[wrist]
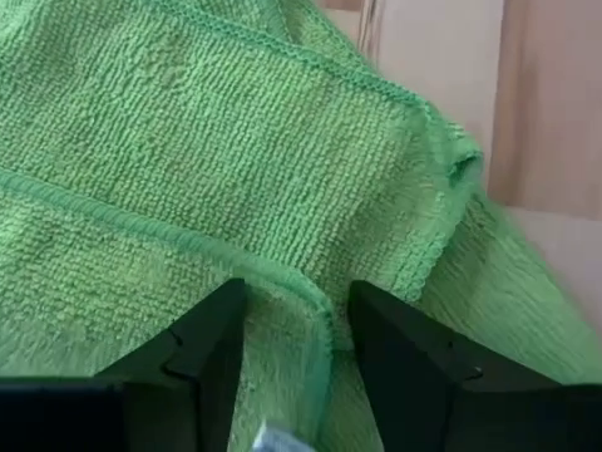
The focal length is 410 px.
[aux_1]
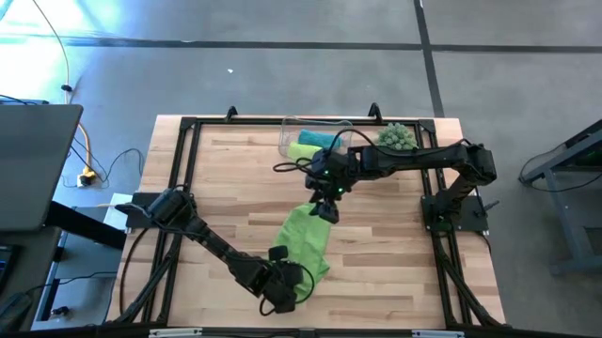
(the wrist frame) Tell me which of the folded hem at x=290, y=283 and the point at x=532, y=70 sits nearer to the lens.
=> the folded hem at x=290, y=283
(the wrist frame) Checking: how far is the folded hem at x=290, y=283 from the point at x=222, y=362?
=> approximately 36 millimetres
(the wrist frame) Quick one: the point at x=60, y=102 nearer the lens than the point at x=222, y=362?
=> no
